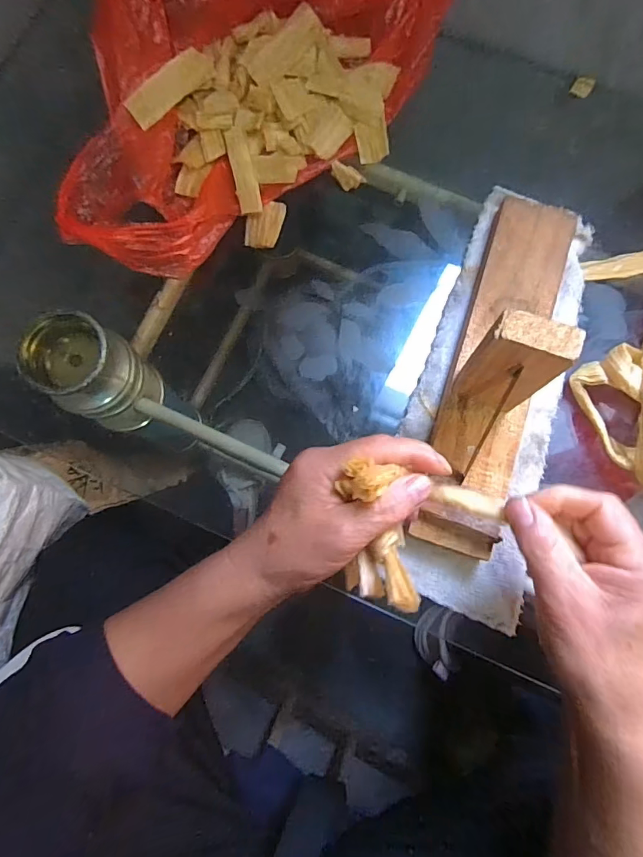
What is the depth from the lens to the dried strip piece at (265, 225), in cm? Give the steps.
Opposite edges: (270, 202), (270, 249)
Real span parallel to the image plane ≈ 3.9 cm
Span in pixels = 249 - 202 = 47 px
Focal length ≈ 460 px
Distance = focal length · real span / span in pixels = 460 · 3.9 / 47 = 38.2 cm
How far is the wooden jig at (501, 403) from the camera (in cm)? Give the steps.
Opposite edges: (561, 207), (457, 554)
Real span parallel to the image plane ≈ 23.3 cm
Span in pixels = √((561 - 457)² + (554 - 207)²) = 362 px
Distance = focal length · real span / span in pixels = 460 · 23.3 / 362 = 29.6 cm
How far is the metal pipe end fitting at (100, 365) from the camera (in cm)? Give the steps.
Opposite edges: (24, 336), (151, 420)
Real span parallel to the image plane ≈ 14.2 cm
Span in pixels = √((151 - 24)² + (420 - 336)²) = 152 px
Distance = focal length · real span / span in pixels = 460 · 14.2 / 152 = 43.0 cm
